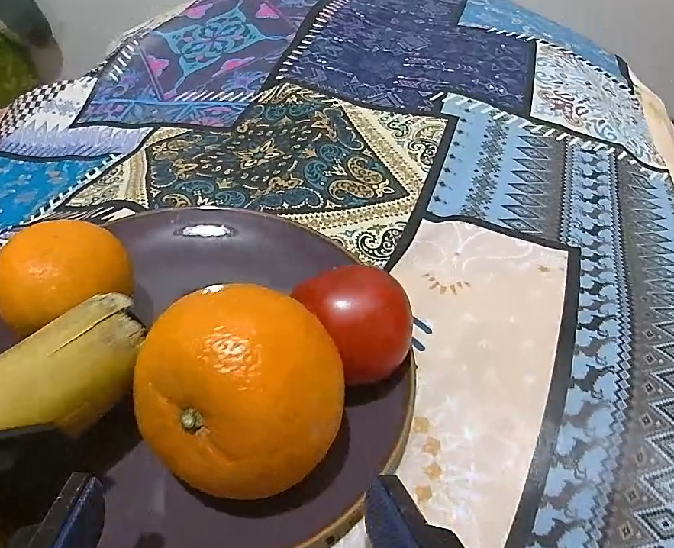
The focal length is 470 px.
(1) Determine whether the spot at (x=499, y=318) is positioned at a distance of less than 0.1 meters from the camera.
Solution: no
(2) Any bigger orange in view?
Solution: yes
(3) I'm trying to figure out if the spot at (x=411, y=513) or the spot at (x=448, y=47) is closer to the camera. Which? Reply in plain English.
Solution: Of the spot at (x=448, y=47) and the spot at (x=411, y=513), the one nearer the lens is the spot at (x=411, y=513).
